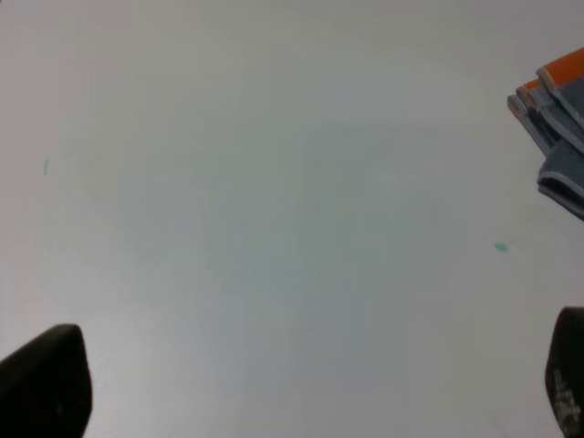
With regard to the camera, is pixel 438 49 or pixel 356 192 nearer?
pixel 356 192

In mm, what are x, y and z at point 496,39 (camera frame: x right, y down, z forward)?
(182, -157, 495)

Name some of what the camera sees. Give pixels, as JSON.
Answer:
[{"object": "towel", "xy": [557, 119]}]

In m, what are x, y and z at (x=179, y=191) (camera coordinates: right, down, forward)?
(-0.081, -0.019, 0.402)

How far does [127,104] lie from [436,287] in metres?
0.273

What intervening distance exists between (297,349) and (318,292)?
41 millimetres

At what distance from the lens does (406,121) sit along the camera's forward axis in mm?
444

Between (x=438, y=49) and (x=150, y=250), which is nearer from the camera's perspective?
(x=150, y=250)

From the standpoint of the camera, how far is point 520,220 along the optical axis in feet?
1.319

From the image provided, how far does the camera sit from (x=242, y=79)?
0.459 metres

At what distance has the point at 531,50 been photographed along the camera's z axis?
19.27 inches

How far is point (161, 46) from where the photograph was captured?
0.473 metres

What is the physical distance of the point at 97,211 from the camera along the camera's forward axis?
1.282ft

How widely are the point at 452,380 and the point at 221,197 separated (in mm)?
197

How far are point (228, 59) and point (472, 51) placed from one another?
211 mm

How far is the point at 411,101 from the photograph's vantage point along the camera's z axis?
45.4 cm

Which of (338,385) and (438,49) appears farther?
(438,49)

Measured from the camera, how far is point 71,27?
18.88 inches
